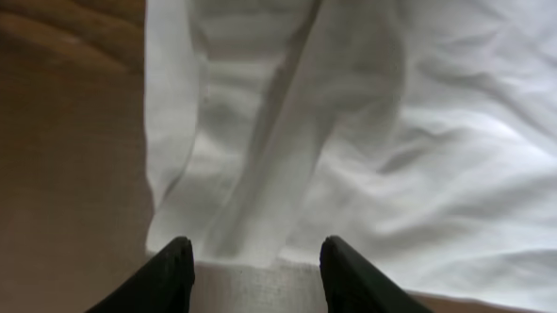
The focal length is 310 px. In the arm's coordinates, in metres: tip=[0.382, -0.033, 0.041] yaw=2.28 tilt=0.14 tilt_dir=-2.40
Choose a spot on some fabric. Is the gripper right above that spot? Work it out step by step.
Fabric: at (351, 97)
Spot straight below the gripper: (256, 179)
Offset right in the picture: about 0.041 m
Offset up in the picture: about 0.040 m
Picture right, in the arm's axes = (cos(yaw), sin(yaw)) = (cos(2.28), sin(2.28)) = (-0.651, 0.759)
Picture up, in the arm's axes = (-sin(yaw), cos(yaw)) = (-0.759, -0.651)
Move = offset right * picture right + offset up * picture up = 0.041 * (-0.651, 0.759) + 0.040 * (-0.759, -0.651) = (-0.057, 0.005) m
New position = tip + move = (0.382, -0.033) + (-0.057, 0.005) = (0.325, -0.028) m
Distance to move = sqrt((-0.057)^2 + 0.005^2) = 0.057 m
Lined up (within 0.02 m)? 0.057 >= 0.02, so no
